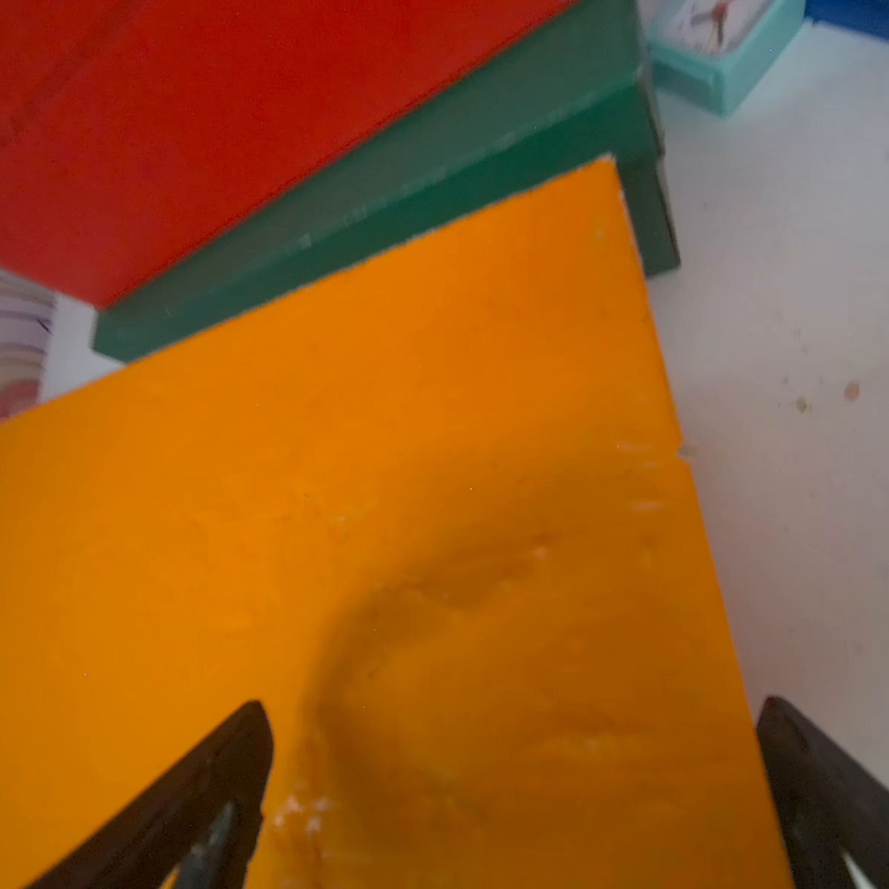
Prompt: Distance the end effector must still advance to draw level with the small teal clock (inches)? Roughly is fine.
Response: Approx. 10 in.

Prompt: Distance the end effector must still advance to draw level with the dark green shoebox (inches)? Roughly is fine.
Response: Approx. 6 in.

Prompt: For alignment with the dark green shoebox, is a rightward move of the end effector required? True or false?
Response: True.

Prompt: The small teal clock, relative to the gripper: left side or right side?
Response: From what I can see, right.

